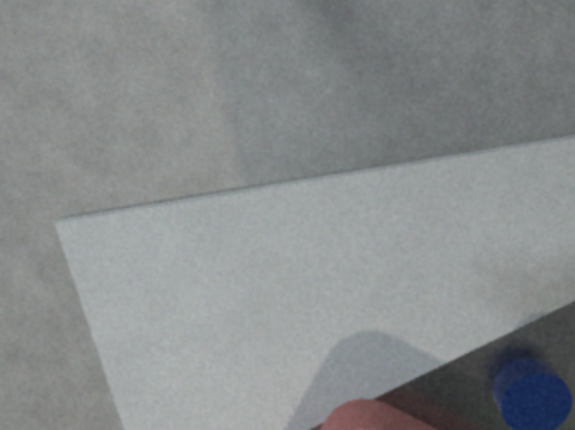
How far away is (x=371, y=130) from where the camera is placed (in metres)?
1.091

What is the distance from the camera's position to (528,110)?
3.430ft

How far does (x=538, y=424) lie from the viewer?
34.0 cm

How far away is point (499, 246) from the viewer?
13.84 inches

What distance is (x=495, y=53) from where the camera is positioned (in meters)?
1.040

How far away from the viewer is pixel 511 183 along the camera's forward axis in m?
0.345

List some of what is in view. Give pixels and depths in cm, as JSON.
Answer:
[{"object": "cylinder", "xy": [531, 396], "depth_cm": 33.7}]
